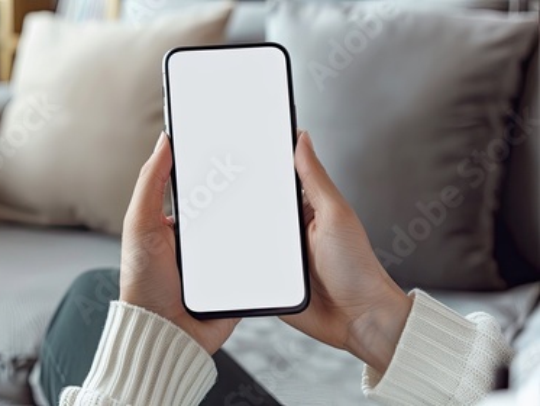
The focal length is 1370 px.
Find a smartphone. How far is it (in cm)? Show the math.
Pixel: (236, 180)
Opposite edges: (222, 47), (248, 313)
Size in pixels = √((248 - 222)² + (313 - 47)²) = 267 px
Physical size ≈ 15.2 cm
Depth = focal length · physical size / size in pixels = 1370 · 15.2 / 267 = 78.0 cm
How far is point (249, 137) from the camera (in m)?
0.781
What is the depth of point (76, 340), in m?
0.987
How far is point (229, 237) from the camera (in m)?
0.780
